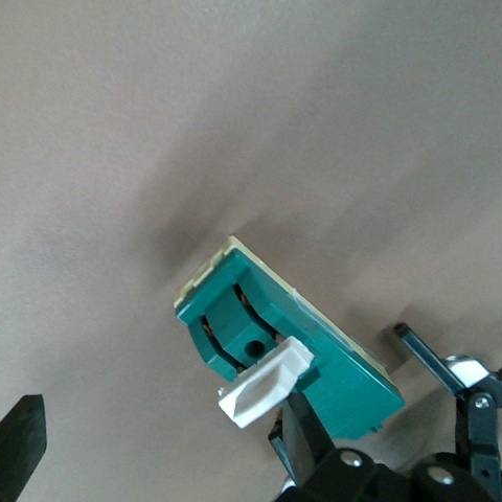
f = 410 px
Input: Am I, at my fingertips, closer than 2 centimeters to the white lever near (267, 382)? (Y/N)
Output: N
